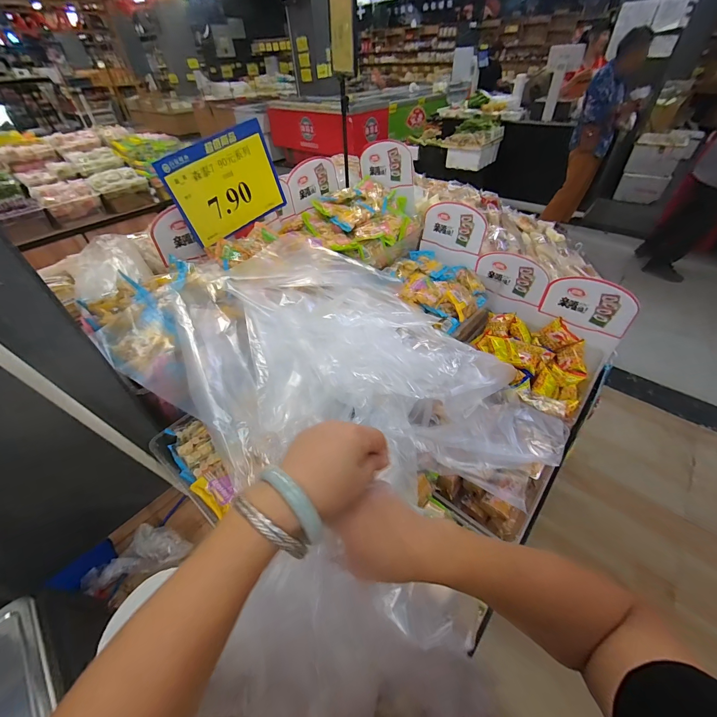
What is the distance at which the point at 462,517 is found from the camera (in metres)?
0.550

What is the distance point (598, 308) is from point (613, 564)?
119.3cm

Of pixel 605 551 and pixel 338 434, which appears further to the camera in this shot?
pixel 605 551

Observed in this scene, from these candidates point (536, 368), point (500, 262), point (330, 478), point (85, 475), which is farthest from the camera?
point (500, 262)

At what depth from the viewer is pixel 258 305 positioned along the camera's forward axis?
651 mm

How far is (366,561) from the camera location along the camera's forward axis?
262 mm

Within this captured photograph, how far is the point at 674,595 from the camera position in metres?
1.269

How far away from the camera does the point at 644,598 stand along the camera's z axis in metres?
1.275

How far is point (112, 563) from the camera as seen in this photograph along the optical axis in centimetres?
55.1

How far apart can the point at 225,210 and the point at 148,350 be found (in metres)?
0.454

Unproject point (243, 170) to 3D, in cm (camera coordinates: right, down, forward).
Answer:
(-29.5, -48.1, 82.0)

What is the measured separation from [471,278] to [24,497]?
1027mm

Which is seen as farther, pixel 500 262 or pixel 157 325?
pixel 500 262

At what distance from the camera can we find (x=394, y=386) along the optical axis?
1.640 ft

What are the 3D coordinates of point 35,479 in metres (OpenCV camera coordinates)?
(-0.492, 0.185, 0.488)

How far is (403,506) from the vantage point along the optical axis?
11.18 inches

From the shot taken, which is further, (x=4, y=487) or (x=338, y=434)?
(x=4, y=487)

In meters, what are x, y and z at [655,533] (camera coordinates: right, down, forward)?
(1.271, 0.747, 1.370)

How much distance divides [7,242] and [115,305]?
25.3 centimetres

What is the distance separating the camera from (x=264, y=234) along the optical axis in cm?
81.1

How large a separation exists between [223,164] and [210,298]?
363mm

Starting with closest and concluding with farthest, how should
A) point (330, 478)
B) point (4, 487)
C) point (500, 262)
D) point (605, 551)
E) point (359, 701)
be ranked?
point (330, 478), point (359, 701), point (4, 487), point (500, 262), point (605, 551)

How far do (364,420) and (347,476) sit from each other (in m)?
0.268
